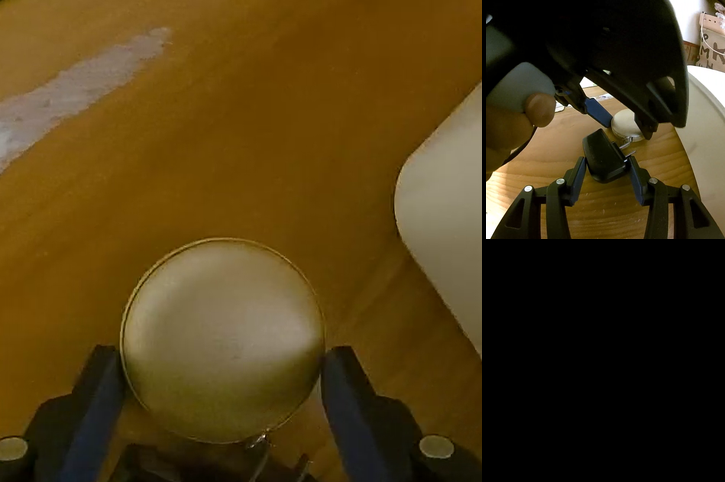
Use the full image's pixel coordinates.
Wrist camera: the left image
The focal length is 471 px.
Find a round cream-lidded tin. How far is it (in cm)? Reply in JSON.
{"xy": [223, 338], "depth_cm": 11.1}
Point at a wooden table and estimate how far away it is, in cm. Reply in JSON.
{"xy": [296, 124], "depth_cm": 13.7}
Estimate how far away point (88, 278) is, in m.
0.122
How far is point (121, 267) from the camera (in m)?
0.124
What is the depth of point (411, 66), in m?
0.147
